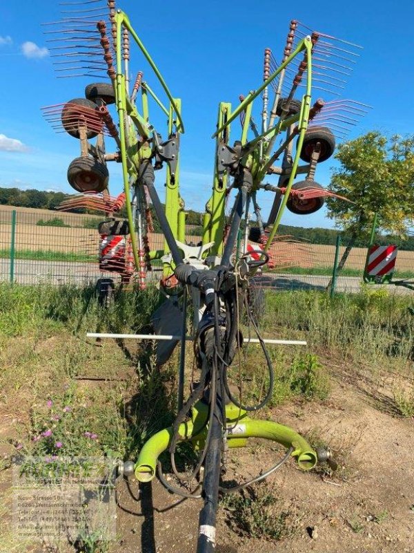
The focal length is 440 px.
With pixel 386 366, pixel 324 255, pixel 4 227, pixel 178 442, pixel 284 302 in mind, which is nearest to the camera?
pixel 178 442

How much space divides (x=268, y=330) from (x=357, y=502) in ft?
11.7

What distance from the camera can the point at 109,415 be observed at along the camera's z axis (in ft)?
11.2

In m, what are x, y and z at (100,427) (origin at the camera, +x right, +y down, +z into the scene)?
(-0.82, 1.16, 3.38)

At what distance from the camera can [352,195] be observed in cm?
969

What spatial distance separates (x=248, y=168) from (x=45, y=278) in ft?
15.0

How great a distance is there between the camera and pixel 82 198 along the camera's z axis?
381cm

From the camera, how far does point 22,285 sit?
7152 millimetres

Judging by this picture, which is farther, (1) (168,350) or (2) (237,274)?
(1) (168,350)

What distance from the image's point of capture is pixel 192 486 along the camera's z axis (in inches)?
117

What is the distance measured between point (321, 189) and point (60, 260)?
7494 mm

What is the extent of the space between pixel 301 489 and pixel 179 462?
869mm

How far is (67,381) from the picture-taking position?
410cm

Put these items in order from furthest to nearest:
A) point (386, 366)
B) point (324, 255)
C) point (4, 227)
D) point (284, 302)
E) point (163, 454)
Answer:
1. point (324, 255)
2. point (4, 227)
3. point (284, 302)
4. point (386, 366)
5. point (163, 454)

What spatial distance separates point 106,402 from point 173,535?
1.56 m

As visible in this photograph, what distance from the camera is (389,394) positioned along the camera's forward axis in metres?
4.58

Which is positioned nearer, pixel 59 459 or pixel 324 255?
pixel 59 459

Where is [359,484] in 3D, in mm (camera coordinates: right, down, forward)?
(1073, 1462, 3102)

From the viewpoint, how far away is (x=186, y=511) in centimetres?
269

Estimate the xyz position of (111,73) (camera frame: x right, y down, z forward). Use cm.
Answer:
(-76, -161, 349)

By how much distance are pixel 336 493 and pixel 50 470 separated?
1.91 meters

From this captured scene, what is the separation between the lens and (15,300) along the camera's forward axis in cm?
615

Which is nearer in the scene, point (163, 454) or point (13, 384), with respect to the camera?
point (163, 454)
